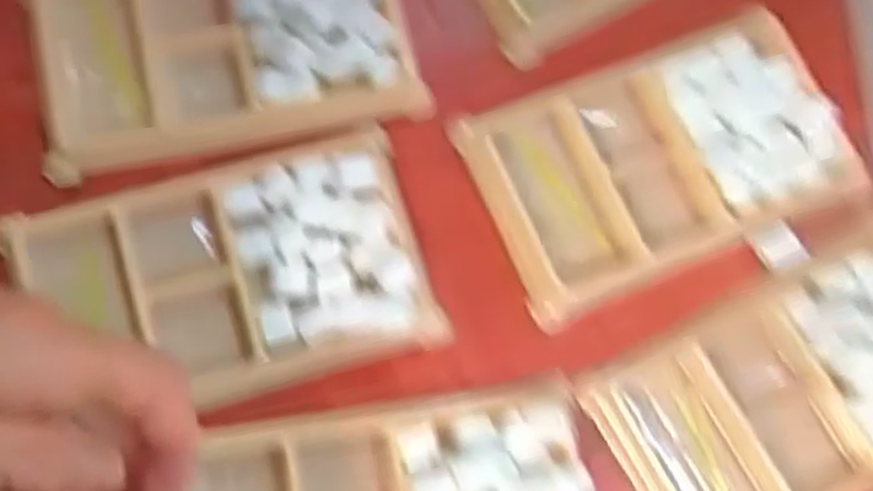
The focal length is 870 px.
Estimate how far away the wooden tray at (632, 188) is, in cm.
31.7
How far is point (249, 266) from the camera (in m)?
0.29
